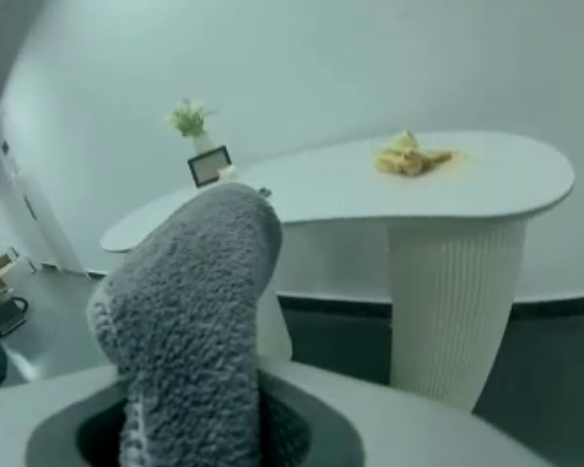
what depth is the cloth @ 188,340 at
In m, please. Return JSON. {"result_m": 0.062}
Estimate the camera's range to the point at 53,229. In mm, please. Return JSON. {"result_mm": 2155}
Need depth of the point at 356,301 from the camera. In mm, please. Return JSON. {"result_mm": 1206}
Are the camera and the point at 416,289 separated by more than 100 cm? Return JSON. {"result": false}
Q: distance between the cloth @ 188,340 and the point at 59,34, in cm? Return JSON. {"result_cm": 194.1}
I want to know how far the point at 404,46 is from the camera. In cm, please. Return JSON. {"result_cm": 69.9}
